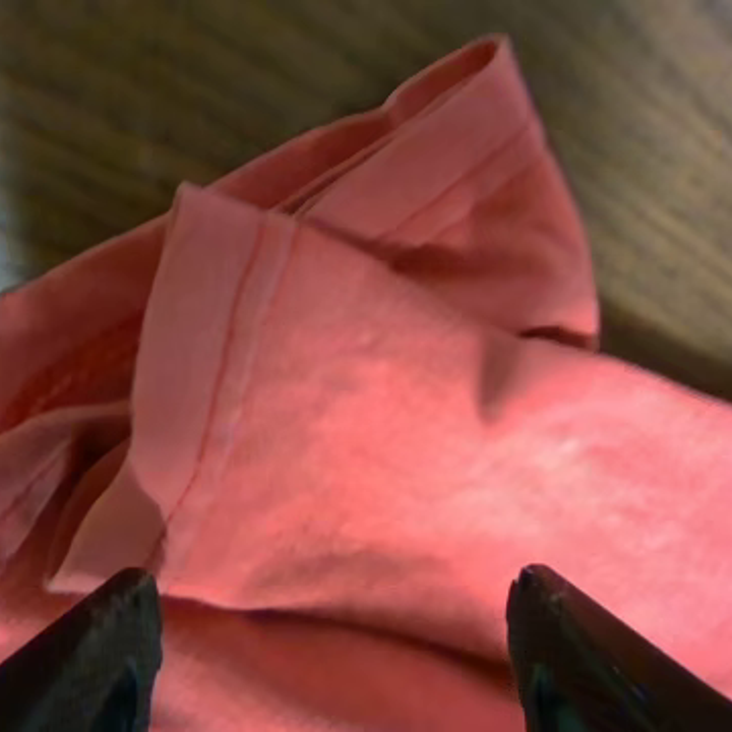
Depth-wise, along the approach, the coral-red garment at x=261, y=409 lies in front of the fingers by 2.9 cm.
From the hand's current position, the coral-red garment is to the left.
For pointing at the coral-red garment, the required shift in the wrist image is up.
